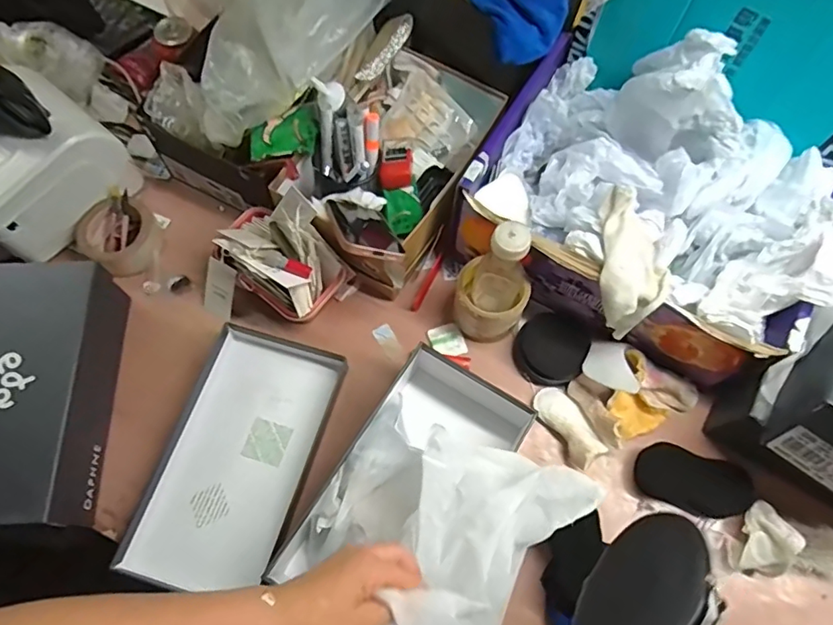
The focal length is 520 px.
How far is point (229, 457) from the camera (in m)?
0.613
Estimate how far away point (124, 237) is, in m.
0.689
